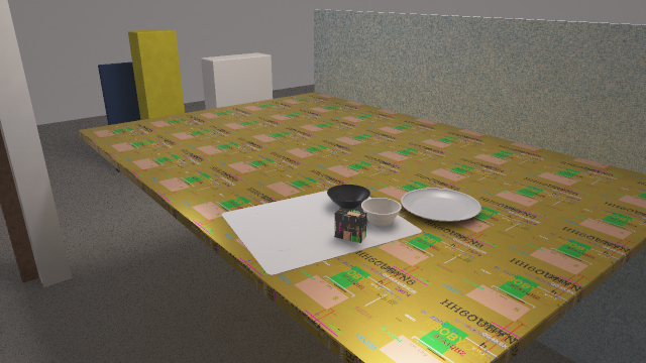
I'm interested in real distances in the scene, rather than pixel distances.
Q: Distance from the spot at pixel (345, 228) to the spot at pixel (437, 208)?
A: 27 cm
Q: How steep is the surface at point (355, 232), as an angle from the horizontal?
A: 90 degrees
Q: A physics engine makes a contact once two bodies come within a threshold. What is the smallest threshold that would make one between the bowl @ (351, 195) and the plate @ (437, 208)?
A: 8 cm
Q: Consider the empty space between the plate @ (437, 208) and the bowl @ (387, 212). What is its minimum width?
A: 3 cm
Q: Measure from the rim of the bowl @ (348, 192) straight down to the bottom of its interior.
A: 3 cm
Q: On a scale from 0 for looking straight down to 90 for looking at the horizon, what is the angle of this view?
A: 68 degrees
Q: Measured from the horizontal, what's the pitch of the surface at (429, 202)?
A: 1 degree
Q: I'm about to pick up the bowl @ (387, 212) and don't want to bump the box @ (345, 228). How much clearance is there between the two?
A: 4 cm
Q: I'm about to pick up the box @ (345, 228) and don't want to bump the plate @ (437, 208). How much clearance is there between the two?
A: 14 cm
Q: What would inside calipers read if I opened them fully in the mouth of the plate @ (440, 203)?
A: 18 cm
